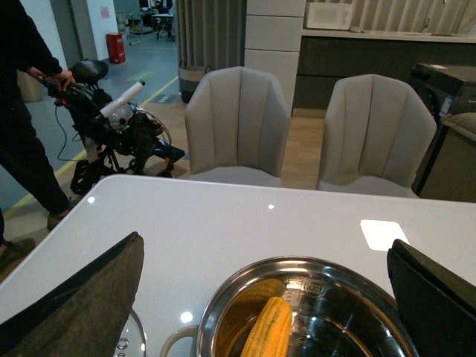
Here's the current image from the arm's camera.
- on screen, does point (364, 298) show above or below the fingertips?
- Below.
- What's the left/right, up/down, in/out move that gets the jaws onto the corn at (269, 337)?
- 2.8 centimeters to the right, 24.8 centimeters down and 12.4 centimeters forward.
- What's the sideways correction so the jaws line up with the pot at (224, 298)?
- 2.4 centimeters to the left.
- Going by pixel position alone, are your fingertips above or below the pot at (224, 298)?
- Above.
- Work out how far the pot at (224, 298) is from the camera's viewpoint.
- 34.0 centimeters.
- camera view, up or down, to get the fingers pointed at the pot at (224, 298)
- Down.
